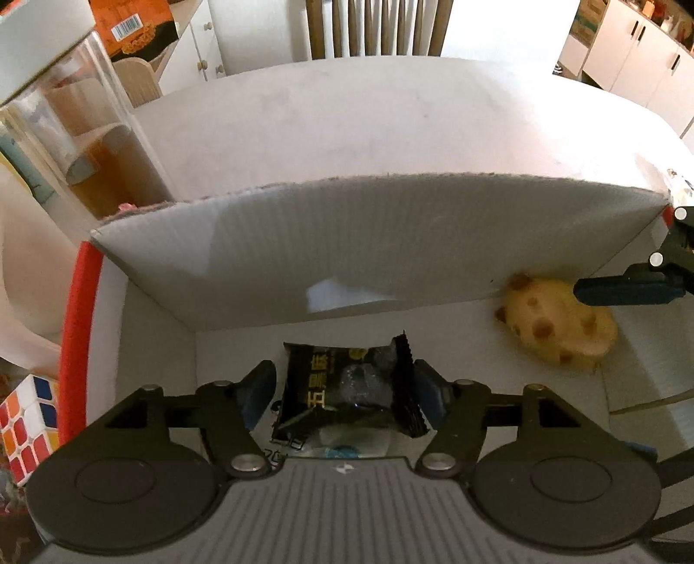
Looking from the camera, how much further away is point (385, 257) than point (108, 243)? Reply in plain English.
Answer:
Around 4 centimetres deeper.
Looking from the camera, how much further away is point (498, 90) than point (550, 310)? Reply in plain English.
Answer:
Around 16 centimetres deeper.
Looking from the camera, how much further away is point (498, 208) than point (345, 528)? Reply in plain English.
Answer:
Around 7 centimetres deeper.
